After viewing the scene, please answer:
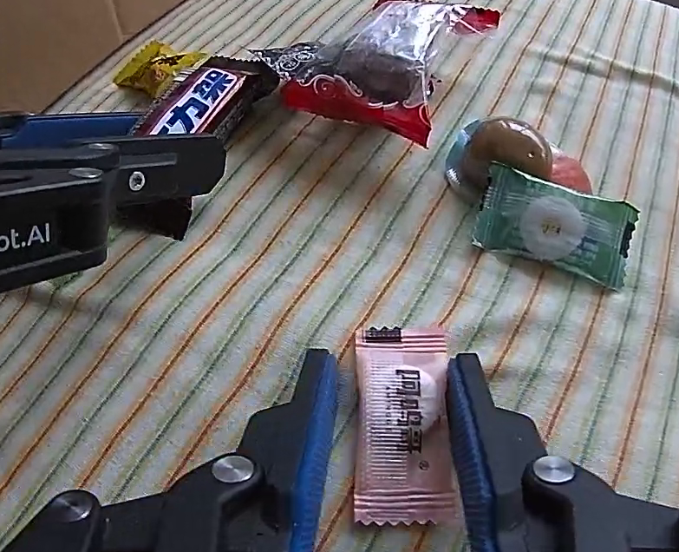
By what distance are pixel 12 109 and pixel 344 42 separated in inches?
5.69

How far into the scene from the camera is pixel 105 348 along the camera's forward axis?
5.41 inches

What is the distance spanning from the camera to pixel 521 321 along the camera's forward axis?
5.30 inches

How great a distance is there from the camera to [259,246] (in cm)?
15.7

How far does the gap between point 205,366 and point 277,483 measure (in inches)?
2.33

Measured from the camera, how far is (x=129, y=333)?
0.458 feet

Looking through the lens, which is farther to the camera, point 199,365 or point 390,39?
point 390,39

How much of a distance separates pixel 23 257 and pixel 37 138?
0.085 meters

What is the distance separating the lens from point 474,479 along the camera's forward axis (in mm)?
81

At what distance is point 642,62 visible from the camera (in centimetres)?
19.7

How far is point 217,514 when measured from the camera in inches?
2.80

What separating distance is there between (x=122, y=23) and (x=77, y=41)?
0.028 m

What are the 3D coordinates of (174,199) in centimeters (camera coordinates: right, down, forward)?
(-5.1, -2.3, 15.8)

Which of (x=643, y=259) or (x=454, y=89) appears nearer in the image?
(x=643, y=259)

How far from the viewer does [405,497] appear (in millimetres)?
110

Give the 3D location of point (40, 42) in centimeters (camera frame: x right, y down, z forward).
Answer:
(-12.9, -9.5, 18.5)

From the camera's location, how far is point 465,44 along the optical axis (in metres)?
0.208

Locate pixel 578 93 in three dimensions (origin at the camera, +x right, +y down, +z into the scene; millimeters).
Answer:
(93, -71, 186)

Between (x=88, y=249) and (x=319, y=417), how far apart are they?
0.177 feet

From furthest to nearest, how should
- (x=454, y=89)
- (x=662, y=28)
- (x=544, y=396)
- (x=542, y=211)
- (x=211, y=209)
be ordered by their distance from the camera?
(x=662, y=28) > (x=454, y=89) > (x=211, y=209) > (x=542, y=211) > (x=544, y=396)

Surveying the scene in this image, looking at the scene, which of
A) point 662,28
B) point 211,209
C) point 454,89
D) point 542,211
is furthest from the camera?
point 662,28

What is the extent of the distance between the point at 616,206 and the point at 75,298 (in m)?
0.161
